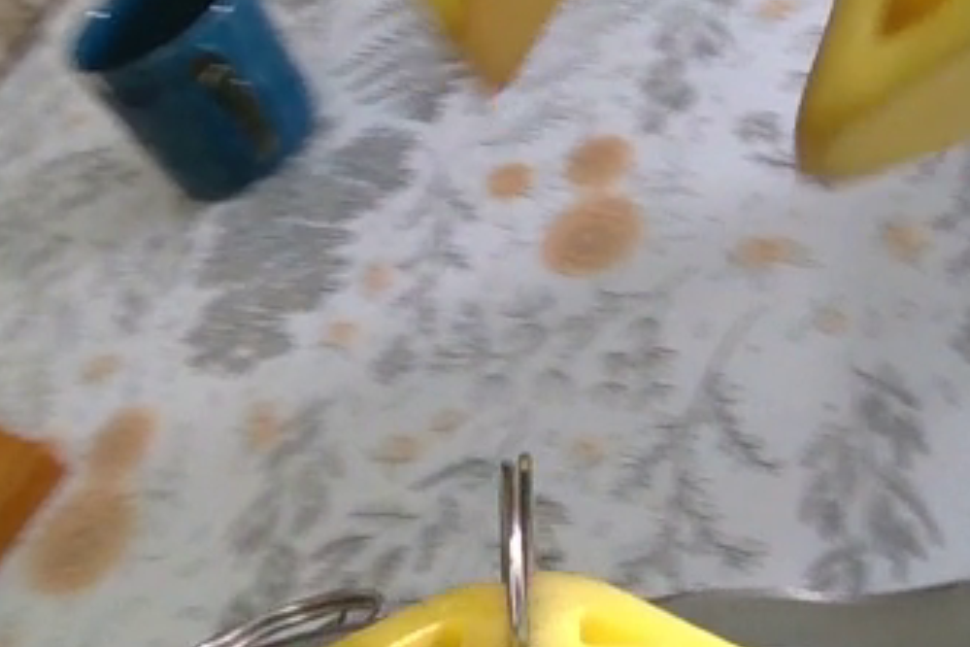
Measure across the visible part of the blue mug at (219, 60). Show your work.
Physical size: about 7.9 cm
Endpoints: (131, 132), (270, 21)
Size in the image = sqrt((270 - 131)^2 + (132 - 21)^2) = 178 px
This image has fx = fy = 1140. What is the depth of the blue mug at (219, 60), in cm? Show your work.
Depth = focal length * physical size / size in the image = 1140 * 7.9 / 178 = 50.6 cm
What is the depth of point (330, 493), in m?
0.39
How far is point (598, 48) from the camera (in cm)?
51.0
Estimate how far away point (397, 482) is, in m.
0.38
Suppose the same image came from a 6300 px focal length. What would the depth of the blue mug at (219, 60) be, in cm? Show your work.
Depth = focal length * physical size / size in the image = 6300 * 7.9 / 178 = 279.6 cm
